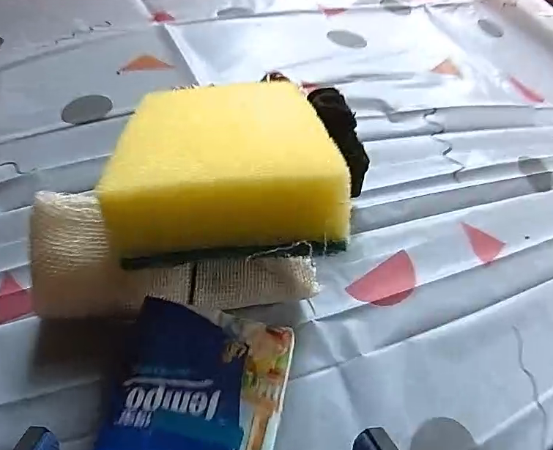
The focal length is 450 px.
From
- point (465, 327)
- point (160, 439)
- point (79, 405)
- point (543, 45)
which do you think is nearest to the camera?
point (160, 439)

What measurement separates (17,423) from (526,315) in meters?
0.226

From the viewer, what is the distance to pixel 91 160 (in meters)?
0.215

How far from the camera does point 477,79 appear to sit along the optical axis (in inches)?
12.58

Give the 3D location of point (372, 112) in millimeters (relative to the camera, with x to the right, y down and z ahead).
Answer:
(60, -70, 268)

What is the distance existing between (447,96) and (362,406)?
9.01 inches

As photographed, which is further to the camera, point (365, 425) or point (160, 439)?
point (365, 425)

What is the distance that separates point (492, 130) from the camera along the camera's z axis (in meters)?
0.279

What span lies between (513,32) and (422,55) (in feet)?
0.503

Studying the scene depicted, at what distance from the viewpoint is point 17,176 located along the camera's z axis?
8.02 inches

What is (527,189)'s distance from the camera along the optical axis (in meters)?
0.248

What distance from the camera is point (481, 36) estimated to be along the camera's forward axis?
0.370m

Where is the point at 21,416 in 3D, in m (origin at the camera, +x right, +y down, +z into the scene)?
(-0.090, 0.066, 0.131)

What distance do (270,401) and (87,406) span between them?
6.6cm

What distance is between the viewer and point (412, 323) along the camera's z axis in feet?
0.592

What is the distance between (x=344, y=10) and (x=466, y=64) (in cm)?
11.1

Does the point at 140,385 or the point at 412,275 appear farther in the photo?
the point at 412,275

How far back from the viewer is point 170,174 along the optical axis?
120 mm

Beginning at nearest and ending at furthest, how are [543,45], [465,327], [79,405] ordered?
[79,405], [465,327], [543,45]

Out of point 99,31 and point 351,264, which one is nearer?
point 351,264

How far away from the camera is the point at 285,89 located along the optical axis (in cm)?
18.5

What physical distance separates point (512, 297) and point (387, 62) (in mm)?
192

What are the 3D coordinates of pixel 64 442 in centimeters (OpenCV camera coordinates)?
(-7.2, 7.3, 12.8)
